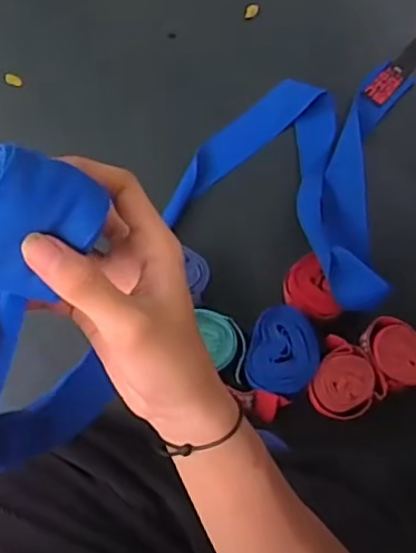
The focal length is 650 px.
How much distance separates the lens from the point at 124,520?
0.554 metres

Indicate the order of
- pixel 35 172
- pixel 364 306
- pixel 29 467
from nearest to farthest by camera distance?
pixel 35 172
pixel 29 467
pixel 364 306

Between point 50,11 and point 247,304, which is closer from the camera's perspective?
point 247,304

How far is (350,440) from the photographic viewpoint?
657 millimetres

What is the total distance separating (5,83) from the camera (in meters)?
0.846

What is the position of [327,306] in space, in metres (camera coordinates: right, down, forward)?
(0.126, 0.031, 0.691)

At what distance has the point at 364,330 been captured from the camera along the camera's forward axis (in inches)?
27.51

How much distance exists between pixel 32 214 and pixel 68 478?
0.345m

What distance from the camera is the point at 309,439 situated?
0.669 meters

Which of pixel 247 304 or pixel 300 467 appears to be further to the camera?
pixel 247 304

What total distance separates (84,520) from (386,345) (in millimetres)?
344

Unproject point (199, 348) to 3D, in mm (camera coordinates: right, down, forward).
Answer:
(-5, 38, 343)

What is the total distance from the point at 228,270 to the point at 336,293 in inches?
5.01

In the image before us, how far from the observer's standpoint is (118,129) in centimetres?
82.1

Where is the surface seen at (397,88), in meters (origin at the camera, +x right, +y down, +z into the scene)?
(0.241, -0.239, 0.827)

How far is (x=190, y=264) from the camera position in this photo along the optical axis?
0.707m

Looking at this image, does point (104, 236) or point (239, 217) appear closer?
point (104, 236)

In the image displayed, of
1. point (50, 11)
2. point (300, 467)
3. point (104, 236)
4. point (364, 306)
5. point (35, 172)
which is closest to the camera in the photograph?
point (35, 172)

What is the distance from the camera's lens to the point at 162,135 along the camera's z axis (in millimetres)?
836

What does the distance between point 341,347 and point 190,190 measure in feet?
0.827

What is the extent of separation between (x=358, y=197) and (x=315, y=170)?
0.062 meters

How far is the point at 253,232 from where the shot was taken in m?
0.761

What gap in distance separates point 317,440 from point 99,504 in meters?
0.233
